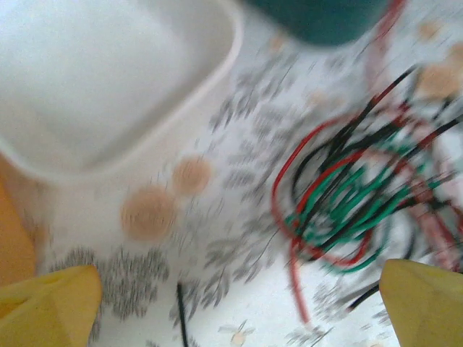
The straight-line distance between the gripper tips and the dark teal plastic tub @ x=320, y=22 is 7.8 inches.
